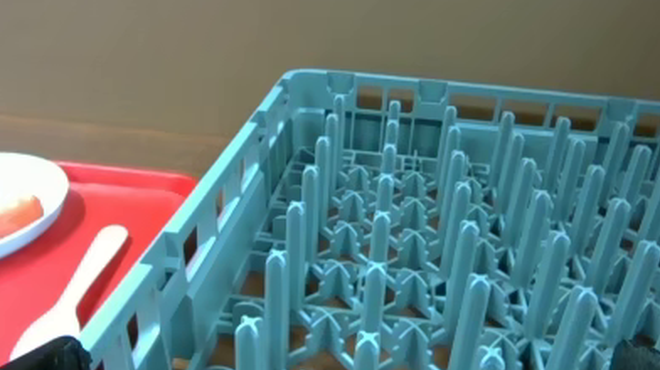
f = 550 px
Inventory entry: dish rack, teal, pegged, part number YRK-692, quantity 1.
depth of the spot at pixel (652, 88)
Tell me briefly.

Roughly 21.6 inches.

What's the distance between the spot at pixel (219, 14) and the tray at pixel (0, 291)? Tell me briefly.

It's about 13.4 inches.

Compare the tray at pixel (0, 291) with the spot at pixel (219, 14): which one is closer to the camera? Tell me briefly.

Pretty sure it's the tray at pixel (0, 291).

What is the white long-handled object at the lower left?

A white spoon

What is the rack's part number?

YRK-692

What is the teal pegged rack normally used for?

Holding dishes for washing

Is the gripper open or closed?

The gripper is open.

